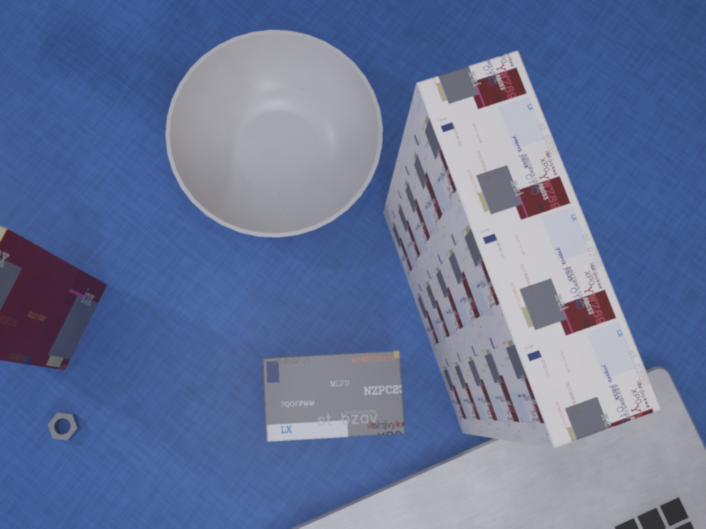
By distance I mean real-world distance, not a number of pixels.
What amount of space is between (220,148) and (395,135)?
0.141 meters

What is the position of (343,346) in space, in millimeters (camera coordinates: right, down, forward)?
(-7, 64, 656)

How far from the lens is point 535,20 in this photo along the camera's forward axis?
707 mm

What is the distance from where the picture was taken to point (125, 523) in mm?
629

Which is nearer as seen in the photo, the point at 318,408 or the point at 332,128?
the point at 318,408

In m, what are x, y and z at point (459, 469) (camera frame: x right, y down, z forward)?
(0.080, 0.154, 0.630)

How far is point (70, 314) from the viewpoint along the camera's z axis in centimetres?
60.8

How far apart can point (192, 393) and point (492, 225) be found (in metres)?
0.335

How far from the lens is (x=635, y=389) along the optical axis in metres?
0.384

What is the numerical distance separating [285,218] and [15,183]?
0.723 ft

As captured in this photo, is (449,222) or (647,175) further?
(647,175)

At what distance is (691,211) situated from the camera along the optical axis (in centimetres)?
68.2

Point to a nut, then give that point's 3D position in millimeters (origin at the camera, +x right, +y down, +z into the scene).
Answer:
(55, 426), at (-224, 122, 633)

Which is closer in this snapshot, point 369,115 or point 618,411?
point 618,411

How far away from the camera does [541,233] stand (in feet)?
1.299

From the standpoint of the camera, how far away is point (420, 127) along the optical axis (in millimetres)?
433

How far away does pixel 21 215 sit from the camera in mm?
668

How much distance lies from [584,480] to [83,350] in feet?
1.292
